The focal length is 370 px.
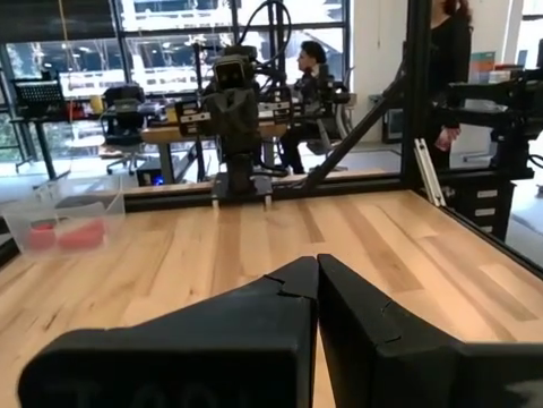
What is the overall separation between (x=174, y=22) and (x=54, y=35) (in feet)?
4.203

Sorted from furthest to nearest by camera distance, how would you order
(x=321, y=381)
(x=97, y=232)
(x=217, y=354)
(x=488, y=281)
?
(x=97, y=232), (x=488, y=281), (x=321, y=381), (x=217, y=354)

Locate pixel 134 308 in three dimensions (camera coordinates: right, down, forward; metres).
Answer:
(-0.160, 0.122, 0.429)

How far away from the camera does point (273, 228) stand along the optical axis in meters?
0.634

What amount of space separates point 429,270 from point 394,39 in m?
4.709

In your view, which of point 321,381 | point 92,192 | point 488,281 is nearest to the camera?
point 321,381

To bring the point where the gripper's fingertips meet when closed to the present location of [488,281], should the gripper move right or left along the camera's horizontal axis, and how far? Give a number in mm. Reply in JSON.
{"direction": "right", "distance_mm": 251}

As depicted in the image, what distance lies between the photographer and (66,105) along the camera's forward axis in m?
3.866

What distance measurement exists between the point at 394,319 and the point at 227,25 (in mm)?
4474

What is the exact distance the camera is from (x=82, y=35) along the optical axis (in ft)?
13.025

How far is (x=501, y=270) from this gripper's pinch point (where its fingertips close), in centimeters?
45.2

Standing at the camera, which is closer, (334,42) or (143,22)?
(143,22)

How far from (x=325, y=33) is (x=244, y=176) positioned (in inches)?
165.89

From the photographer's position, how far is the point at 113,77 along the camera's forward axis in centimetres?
407.9

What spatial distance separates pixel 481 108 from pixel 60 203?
94.2cm

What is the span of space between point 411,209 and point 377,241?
164 mm

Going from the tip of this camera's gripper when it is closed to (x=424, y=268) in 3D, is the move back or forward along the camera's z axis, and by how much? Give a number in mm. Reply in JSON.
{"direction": "forward", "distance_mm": 366}

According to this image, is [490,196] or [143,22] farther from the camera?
[143,22]

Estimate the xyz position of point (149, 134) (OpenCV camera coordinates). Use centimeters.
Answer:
(-64.9, -37.1, 197.3)

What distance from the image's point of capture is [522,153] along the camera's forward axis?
0.779 metres

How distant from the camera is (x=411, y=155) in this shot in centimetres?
76.4

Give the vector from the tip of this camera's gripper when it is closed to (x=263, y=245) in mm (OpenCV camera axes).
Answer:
(-25, 44, 463)

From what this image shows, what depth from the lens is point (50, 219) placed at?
0.557m

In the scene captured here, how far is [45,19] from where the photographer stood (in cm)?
392.3

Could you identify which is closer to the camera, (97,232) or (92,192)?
(97,232)

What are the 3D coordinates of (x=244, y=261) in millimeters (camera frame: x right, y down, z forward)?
(-38, 82, 526)

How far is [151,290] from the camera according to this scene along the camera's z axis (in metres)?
0.465
